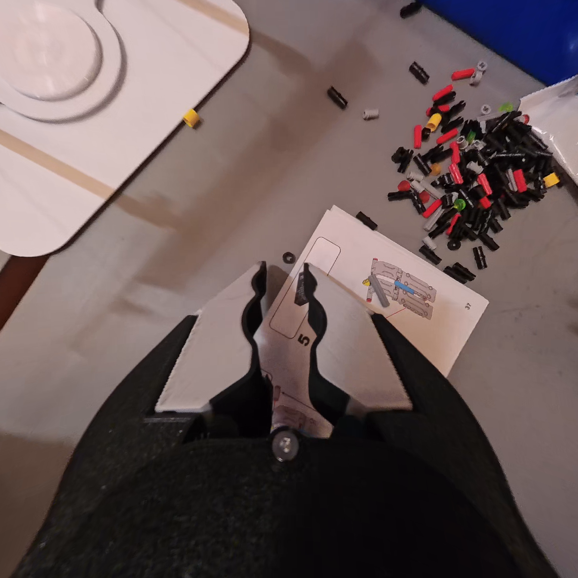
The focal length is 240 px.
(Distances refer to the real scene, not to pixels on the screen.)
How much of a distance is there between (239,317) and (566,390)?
24.2cm

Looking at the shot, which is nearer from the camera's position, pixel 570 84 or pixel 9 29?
pixel 9 29

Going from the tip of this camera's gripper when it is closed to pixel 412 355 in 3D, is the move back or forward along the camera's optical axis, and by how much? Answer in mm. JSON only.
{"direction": "back", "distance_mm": 75}

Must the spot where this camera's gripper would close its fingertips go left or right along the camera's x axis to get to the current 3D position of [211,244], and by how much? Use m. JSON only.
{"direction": "left", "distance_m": 0.052}

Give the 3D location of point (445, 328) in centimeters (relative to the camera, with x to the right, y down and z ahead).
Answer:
(10.8, 2.7, 16.8)

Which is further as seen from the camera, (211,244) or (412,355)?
(211,244)

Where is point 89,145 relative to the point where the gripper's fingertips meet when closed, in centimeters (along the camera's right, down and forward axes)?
(-13.0, -7.9, 0.5)

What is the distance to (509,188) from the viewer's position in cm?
17.2

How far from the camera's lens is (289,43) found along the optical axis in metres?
0.176

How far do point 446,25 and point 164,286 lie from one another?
0.937 ft

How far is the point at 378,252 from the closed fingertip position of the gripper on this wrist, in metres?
0.065

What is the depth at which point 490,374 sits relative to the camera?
0.171m

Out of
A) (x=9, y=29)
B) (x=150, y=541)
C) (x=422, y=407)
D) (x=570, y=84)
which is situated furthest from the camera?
(x=570, y=84)

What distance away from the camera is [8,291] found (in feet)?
0.499

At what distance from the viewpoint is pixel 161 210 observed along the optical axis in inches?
6.39

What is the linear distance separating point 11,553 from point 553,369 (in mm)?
369

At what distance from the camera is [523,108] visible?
0.181 meters

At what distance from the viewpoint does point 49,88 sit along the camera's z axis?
0.494 ft

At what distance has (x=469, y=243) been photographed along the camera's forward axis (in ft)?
0.579

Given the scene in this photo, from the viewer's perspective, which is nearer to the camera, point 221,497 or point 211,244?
point 221,497

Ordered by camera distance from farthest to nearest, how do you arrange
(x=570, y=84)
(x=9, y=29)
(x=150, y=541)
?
(x=570, y=84), (x=9, y=29), (x=150, y=541)

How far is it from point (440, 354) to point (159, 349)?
0.567ft

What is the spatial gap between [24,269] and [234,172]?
148 millimetres

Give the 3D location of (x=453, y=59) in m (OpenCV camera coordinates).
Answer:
(0.125, -0.174, 0.184)

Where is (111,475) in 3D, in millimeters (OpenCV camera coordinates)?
(-37, 39, 50)

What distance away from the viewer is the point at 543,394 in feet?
0.568

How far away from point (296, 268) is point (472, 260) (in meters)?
0.128
